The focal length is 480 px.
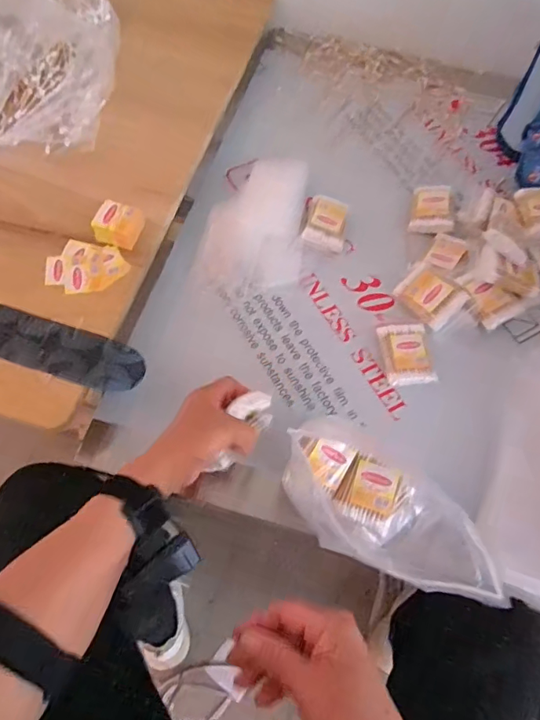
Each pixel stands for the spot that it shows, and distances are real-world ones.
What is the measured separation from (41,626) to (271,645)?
0.470ft

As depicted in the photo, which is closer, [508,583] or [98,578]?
[98,578]

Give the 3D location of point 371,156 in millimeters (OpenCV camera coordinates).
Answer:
(151, -301, 744)

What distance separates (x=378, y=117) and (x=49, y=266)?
0.55 meters

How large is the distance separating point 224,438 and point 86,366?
18.2 centimetres

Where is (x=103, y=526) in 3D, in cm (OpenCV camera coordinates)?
(-11.9, 11.9, 33.8)

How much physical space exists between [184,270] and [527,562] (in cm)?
50.6

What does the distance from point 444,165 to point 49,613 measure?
73.6cm

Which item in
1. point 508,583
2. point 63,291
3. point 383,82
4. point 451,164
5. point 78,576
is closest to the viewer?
point 78,576

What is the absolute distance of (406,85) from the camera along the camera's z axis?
80.9 cm

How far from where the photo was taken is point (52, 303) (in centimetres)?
53.3

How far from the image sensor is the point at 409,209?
684 millimetres

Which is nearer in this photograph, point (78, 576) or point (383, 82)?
point (78, 576)

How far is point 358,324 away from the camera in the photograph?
1.995 ft

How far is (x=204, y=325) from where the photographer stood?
59.1cm

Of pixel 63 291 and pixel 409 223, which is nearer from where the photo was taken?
pixel 63 291

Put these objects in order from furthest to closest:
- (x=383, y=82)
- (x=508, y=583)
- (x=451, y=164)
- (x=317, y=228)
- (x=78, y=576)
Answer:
(x=383, y=82), (x=451, y=164), (x=317, y=228), (x=508, y=583), (x=78, y=576)

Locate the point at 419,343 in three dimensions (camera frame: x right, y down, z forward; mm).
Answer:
(177, -19, 578)

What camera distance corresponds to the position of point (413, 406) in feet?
1.83

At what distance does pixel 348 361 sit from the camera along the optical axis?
0.58 meters

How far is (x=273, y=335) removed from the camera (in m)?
0.59

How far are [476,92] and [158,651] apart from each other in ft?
3.34

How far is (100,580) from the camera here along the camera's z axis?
31.7 cm
